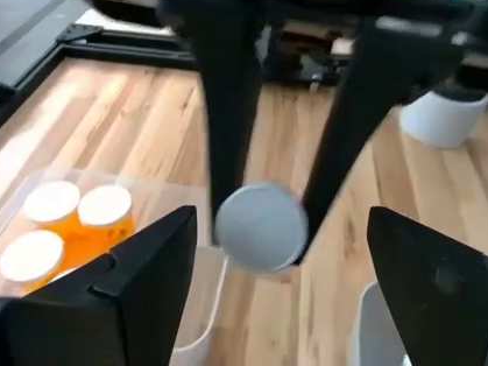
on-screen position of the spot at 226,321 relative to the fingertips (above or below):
Below.
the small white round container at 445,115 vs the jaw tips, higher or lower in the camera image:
Higher.
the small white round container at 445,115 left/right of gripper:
Right.
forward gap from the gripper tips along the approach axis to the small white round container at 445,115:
36.4 cm.
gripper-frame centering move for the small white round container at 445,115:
22.7 cm right, then 5.4 cm down.
